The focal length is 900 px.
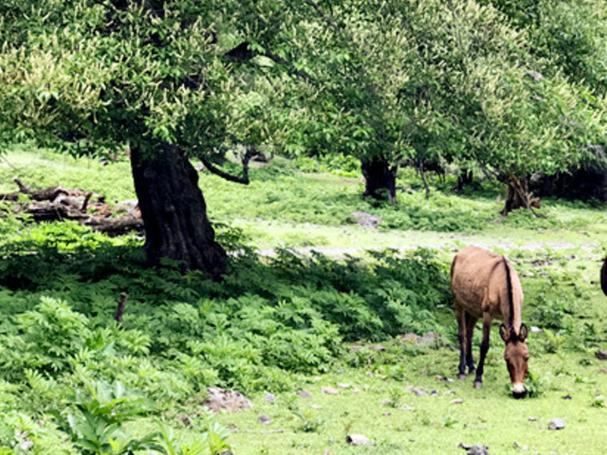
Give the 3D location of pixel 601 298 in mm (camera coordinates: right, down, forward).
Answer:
(6800, 1625, 20019)

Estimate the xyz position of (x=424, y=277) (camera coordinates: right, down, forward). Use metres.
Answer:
(2.59, 1.08, 19.08)

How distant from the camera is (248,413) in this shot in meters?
11.0

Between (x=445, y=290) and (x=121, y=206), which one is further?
(x=121, y=206)

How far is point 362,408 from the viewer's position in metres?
11.6

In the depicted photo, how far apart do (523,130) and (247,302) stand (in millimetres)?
5452

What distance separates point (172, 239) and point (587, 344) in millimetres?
7780

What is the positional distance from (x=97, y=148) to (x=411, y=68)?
16.6ft

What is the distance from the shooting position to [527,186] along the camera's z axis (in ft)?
136

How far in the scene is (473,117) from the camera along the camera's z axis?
49.1 ft

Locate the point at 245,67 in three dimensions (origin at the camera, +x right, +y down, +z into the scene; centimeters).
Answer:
(-89, -251, 1426)

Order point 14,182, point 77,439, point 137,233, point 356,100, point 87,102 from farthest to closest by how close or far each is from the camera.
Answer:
point 14,182, point 137,233, point 356,100, point 87,102, point 77,439

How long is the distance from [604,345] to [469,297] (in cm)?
357

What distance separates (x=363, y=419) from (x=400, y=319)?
524 cm

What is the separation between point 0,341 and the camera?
36.9ft

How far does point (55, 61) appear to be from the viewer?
39.1 ft

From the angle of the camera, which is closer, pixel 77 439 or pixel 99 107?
pixel 77 439

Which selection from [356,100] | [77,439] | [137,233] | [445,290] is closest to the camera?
[77,439]

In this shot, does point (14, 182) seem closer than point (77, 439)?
No

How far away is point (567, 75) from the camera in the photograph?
1625 centimetres

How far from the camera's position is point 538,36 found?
629 inches

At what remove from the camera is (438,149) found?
15400mm

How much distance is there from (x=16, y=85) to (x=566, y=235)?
25494mm
